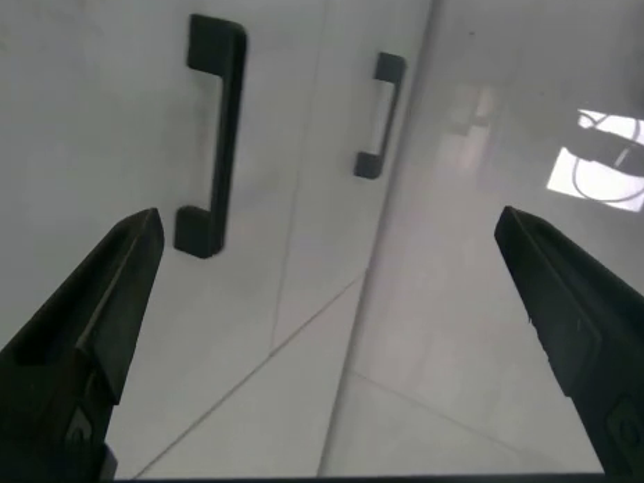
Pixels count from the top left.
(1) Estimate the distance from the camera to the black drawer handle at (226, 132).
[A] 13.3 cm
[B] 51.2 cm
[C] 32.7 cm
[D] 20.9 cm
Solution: [D]
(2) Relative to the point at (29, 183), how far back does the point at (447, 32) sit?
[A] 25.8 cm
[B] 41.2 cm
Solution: [B]
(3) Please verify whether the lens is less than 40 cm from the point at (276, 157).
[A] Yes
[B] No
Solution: [A]
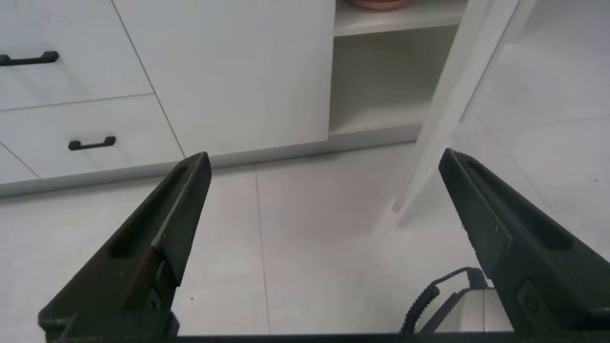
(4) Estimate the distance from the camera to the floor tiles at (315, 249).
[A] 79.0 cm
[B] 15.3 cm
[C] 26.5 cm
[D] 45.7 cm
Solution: [A]
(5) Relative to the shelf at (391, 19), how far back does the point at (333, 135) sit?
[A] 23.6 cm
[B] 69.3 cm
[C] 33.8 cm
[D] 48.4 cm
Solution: [A]
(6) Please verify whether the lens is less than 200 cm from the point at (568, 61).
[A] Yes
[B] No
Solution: [A]
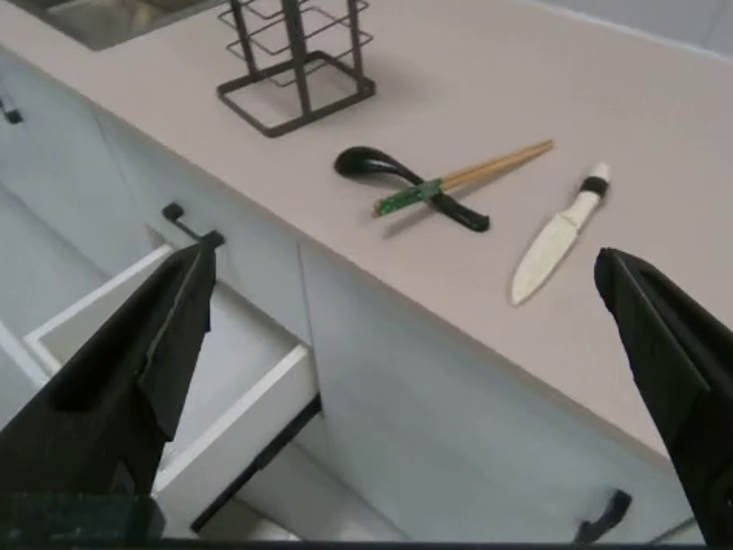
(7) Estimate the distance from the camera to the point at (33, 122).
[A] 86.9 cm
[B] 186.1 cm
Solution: [A]
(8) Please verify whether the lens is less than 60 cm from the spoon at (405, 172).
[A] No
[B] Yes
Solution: [B]
